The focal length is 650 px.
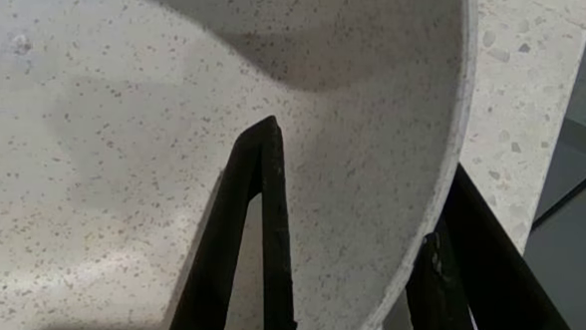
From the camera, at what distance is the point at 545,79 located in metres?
0.179

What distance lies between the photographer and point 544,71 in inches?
7.10

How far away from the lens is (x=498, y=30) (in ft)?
0.606

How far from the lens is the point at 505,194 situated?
0.161m

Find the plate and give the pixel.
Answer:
[48,153]

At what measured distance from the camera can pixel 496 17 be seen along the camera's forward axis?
18.7 cm
